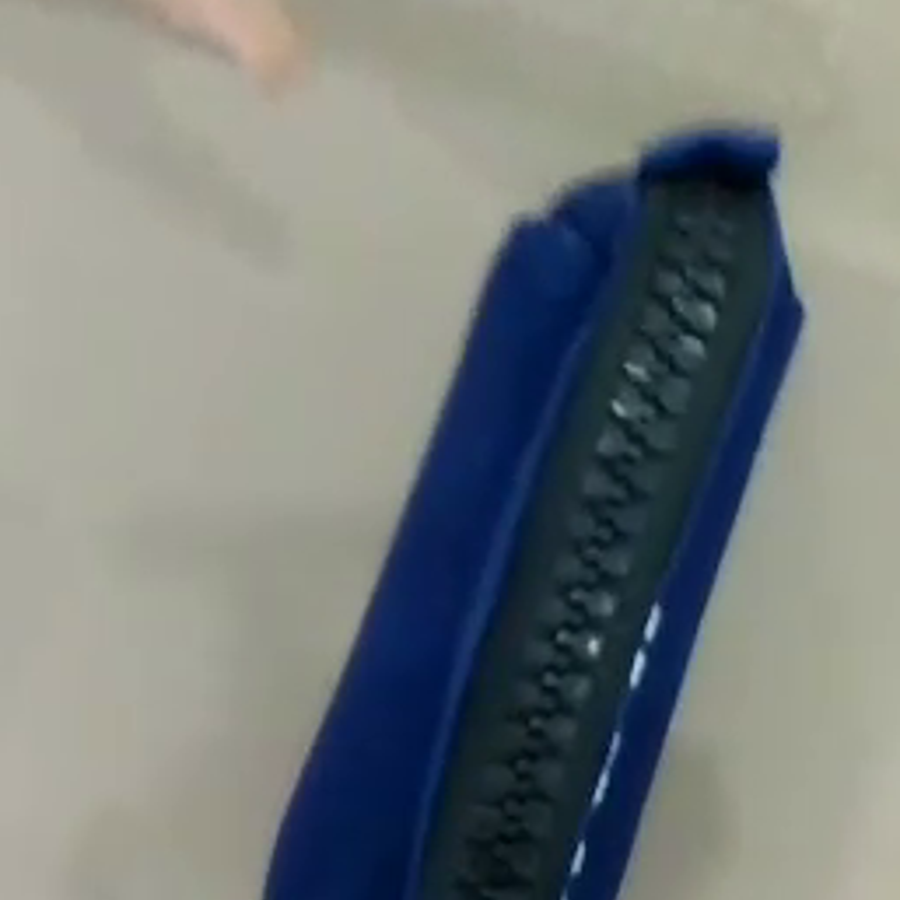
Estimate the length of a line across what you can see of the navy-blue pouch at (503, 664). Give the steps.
Actual span ≈ 7.8 cm
Edges: (367, 619), (669, 719)
Span in the image = √((669 − 367)² + (719 − 619)²) = 318 px
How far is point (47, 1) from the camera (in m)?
0.31
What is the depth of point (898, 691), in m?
0.32
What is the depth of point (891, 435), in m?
0.32
